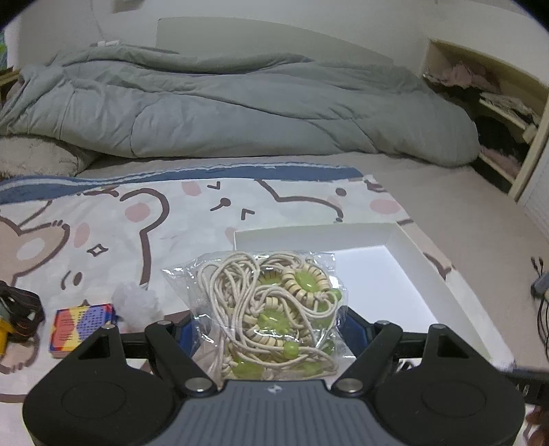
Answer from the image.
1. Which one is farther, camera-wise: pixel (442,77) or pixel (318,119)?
Farther: pixel (442,77)
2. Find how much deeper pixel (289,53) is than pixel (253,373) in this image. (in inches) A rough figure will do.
Something like 27 inches.
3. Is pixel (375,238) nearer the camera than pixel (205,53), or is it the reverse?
It's pixel (375,238).
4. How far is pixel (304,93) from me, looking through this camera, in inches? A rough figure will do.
25 inches from the camera.
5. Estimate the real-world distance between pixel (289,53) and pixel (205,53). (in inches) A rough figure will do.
14 inches or so.
